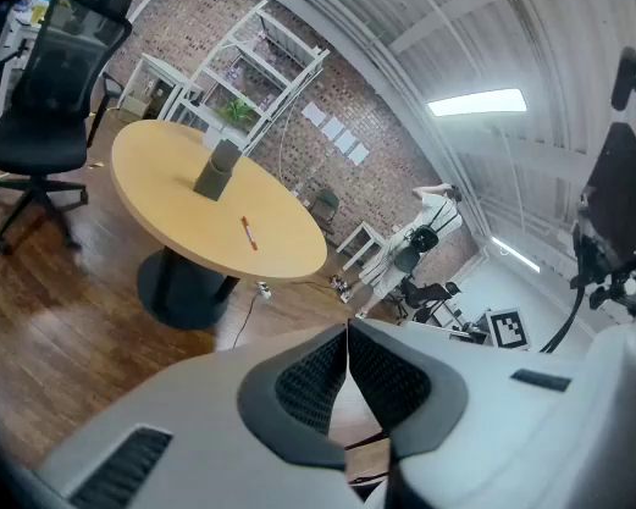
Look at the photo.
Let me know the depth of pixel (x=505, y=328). Approximately 0.17 m.
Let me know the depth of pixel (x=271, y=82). Approximately 1.81 m.
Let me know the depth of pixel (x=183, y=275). Approximately 1.04 m.
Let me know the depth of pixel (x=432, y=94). Approximately 1.74 m.
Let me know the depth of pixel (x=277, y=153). Approximately 2.36 m.
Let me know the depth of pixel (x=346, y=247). Approximately 3.32 m.
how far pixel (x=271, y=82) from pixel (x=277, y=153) It comes to 0.97 m.
